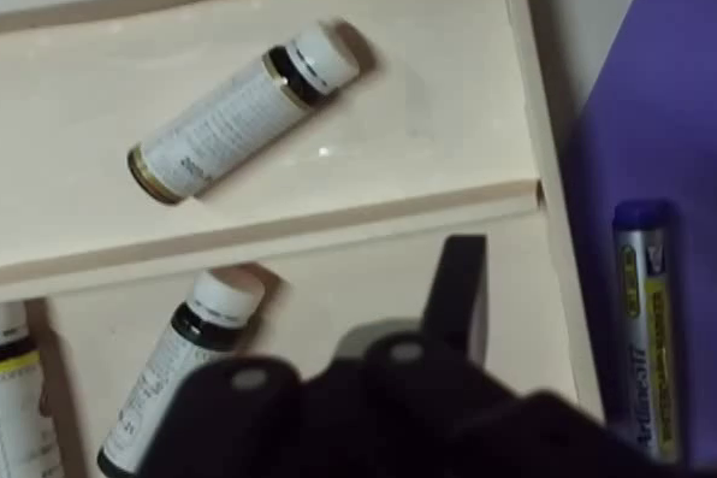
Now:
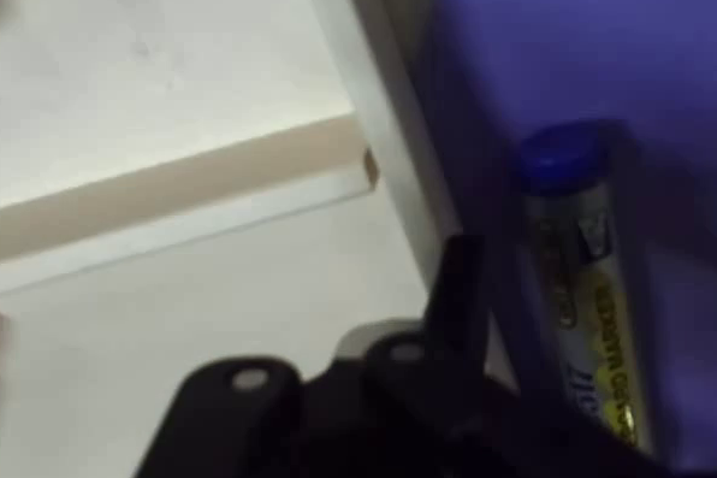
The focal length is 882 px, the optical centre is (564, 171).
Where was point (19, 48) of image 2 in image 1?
[348, 124]
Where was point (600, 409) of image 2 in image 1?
[648, 377]
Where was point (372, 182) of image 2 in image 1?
[540, 205]
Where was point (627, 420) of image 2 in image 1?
[665, 386]
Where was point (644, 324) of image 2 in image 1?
[676, 338]
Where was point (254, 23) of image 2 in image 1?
[477, 123]
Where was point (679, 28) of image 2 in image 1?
[710, 151]
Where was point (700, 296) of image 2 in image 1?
[712, 323]
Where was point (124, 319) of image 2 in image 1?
[360, 295]
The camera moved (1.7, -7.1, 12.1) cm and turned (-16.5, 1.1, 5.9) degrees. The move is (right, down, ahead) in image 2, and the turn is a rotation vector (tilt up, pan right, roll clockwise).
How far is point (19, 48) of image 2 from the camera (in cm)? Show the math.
Same point in image 1: (348, 124)
Lens distortion: small
Corrected for the turn = (348, 124) rotated by (16.5, -1.1, -5.9) degrees = (300, -117)
Disparity in x = 300 - 19 = 281 px
Pixels from centre = 300 - 564 = -264 px
Depth = (focal length · move right - pixels from centre · move ahead) / disparity = (882 · 1.7 - (-264) · 12.1) / 281 = (1499.4 - (-3194.4)) / 281 = 4693.8 / 281 = 16.7 cm
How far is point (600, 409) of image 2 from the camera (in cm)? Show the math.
Same point in image 1: (648, 377)
Lens distortion: small
Corrected for the turn = (648, 377) rotated by (16.5, -1.1, -5.9) degrees = (636, 111)
Disparity in y = 111 - 409 = -298 px
Pixels from centre = 111 - 171 = -60 px
Depth = (focal length · move down - pixels from centre · move ahead) / disparity = (882 · (-7.1) - (-60) · 12.1) / (-298) = (-6262.2 - (-726)) / (-298) = -5536.2 / (-298) = 18.6 cm
